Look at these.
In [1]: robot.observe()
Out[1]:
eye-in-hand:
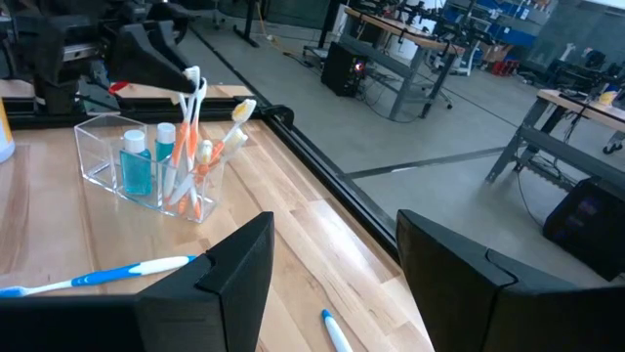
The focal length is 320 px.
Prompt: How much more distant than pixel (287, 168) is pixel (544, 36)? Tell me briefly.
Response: My estimate is 180.4 inches.

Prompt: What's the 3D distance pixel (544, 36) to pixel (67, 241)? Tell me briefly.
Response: Around 265.3 inches.

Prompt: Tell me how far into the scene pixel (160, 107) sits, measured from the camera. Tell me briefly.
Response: 24.7 inches from the camera.

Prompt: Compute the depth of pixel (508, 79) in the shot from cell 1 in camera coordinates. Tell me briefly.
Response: It's 230.1 inches away.

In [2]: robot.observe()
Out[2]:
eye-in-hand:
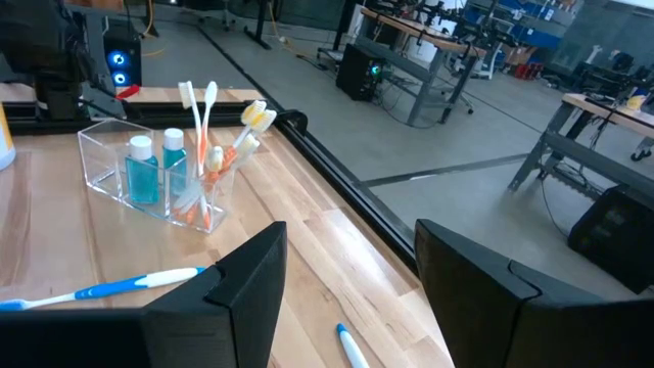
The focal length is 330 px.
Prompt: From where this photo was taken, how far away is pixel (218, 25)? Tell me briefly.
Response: Roughly 187.9 inches.

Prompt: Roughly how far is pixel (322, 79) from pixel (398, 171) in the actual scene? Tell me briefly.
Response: The distance is about 74.8 inches.

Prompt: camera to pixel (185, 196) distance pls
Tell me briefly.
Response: 15.9 inches or so.

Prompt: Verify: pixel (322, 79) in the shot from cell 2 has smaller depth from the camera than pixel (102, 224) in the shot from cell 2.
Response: Nope.

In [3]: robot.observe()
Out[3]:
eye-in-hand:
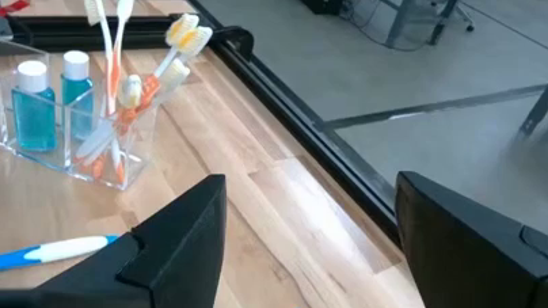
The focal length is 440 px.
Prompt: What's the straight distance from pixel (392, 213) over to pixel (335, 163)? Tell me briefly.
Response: Just about 3.5 inches.

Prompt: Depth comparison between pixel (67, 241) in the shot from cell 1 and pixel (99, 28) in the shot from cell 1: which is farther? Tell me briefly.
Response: Pixel (67, 241) in the shot from cell 1 is more distant.

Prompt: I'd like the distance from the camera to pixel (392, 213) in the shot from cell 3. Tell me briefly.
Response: About 18.6 inches from the camera.

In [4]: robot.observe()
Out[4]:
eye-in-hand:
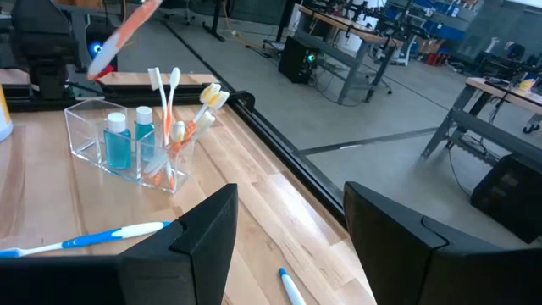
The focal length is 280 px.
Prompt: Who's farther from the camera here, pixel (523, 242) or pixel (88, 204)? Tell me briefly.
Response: Probably pixel (523, 242).

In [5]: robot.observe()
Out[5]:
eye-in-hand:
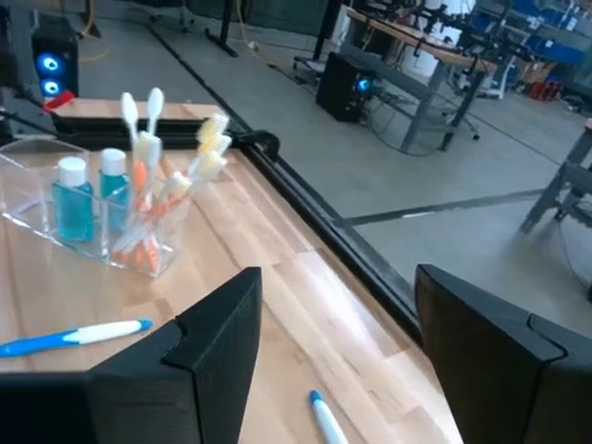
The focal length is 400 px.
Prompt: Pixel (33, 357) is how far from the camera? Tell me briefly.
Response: The camera is 12.7 inches from pixel (33, 357).

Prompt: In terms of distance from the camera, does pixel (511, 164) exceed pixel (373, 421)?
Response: Yep.

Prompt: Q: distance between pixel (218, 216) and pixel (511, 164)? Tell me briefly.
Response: That's roughly 160.2 inches.

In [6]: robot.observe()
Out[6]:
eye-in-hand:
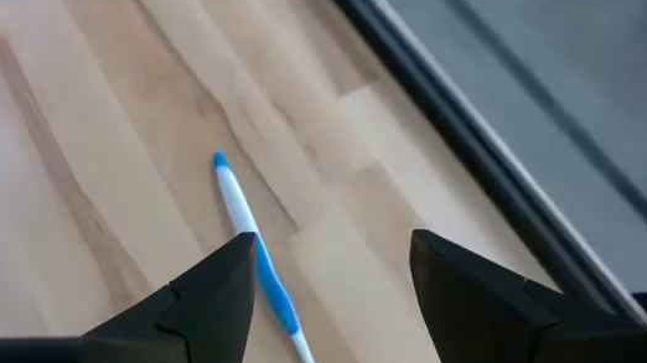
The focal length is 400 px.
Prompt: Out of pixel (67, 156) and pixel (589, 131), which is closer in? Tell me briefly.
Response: Looks like pixel (67, 156).

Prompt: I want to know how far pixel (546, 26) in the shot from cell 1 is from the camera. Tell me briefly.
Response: 202.3 inches, roughly.

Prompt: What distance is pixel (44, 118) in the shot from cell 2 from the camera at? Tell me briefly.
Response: About 19.6 inches from the camera.

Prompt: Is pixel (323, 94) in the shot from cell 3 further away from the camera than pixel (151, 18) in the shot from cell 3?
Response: Yep.

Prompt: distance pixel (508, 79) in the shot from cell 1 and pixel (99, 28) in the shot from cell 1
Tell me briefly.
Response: Roughly 273.8 inches in a straight line.

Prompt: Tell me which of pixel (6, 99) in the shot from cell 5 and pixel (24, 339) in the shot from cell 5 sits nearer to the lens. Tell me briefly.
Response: That's pixel (24, 339) in the shot from cell 5.

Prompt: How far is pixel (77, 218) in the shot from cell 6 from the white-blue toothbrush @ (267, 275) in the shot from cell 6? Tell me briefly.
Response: Approximately 4.6 inches.

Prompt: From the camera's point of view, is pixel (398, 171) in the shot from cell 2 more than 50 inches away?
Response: Yep.

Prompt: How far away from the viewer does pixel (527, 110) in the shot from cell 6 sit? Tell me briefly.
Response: Depth: 57.3 inches.

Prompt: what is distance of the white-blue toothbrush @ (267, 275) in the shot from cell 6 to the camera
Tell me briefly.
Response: I'd say 9.1 inches.

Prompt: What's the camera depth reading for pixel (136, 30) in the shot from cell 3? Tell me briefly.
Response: That's 26.1 inches.

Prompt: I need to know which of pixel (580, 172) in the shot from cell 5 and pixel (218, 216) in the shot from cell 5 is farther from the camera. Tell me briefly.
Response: Pixel (580, 172) in the shot from cell 5 is further away.

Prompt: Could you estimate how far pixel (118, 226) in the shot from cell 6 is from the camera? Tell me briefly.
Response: About 9.1 inches from the camera.

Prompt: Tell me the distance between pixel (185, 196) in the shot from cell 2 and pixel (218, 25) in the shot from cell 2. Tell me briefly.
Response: I get 201.0 inches.

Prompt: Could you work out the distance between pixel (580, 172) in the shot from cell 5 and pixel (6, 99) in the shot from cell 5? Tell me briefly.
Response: 113.8 inches

